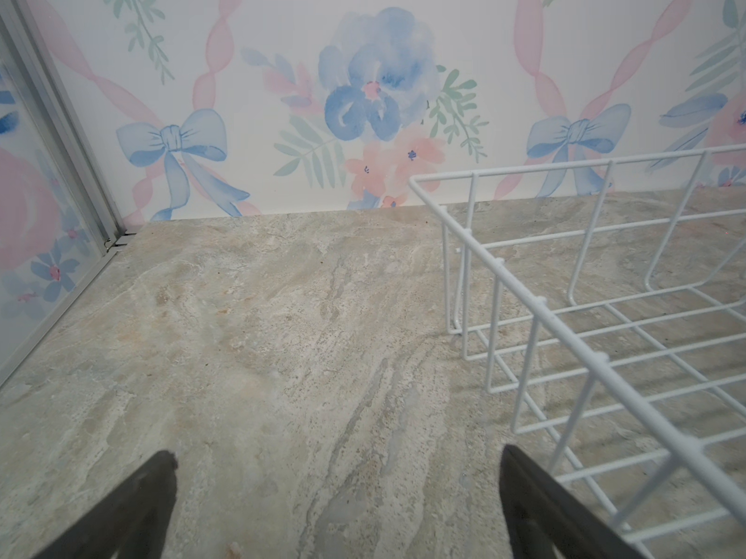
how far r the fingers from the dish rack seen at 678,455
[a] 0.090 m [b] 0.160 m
[a] 0.090 m
